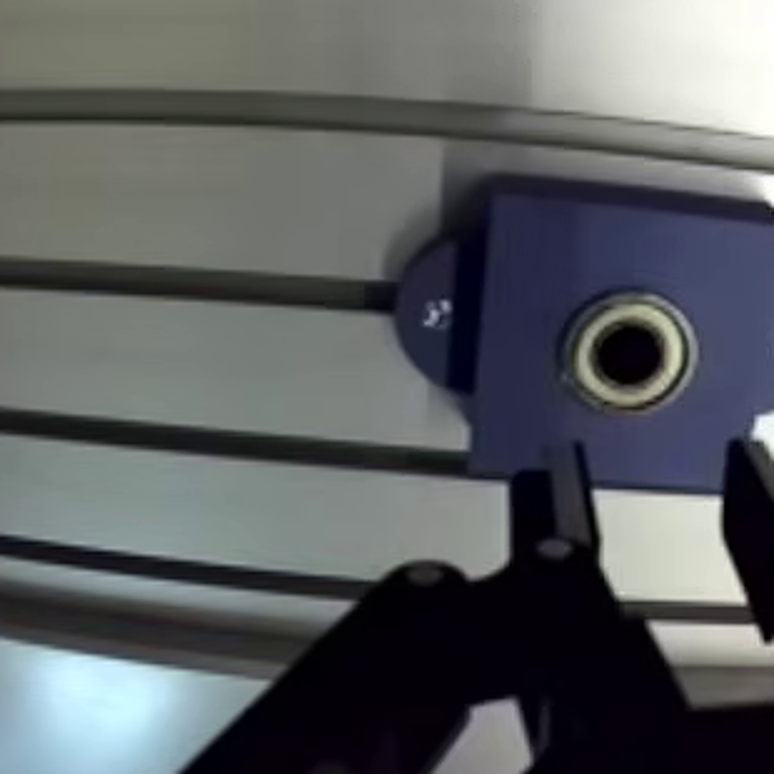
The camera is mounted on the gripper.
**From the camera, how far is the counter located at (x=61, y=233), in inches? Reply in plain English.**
The depth of the counter located at (x=61, y=233) is 9.9in.

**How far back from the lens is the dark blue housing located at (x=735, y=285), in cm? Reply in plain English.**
The range from the camera to the dark blue housing located at (x=735, y=285) is 23.1cm.

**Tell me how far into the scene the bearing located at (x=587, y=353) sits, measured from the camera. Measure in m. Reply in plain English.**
The bearing located at (x=587, y=353) sits 0.237m from the camera.

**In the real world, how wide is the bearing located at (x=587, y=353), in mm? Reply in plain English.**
The width across the bearing located at (x=587, y=353) works out to 32mm.

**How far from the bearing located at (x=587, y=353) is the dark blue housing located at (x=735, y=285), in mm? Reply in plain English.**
Measured point to point, the dark blue housing located at (x=735, y=285) and the bearing located at (x=587, y=353) are 40mm apart.

